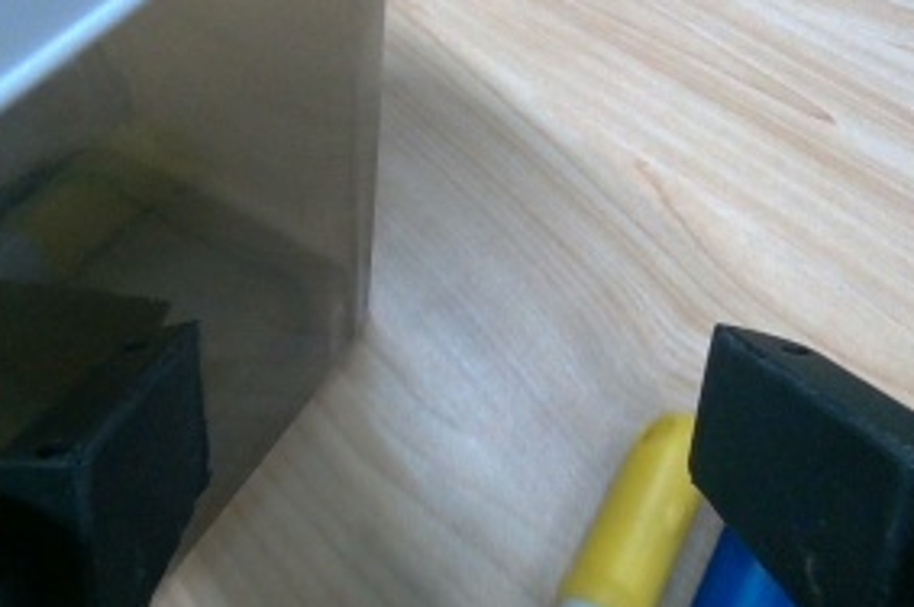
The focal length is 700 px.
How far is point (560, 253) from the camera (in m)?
0.188
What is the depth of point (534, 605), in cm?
14.0
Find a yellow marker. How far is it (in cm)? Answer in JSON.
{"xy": [631, 547], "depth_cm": 12.9}
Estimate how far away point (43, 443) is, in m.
0.067
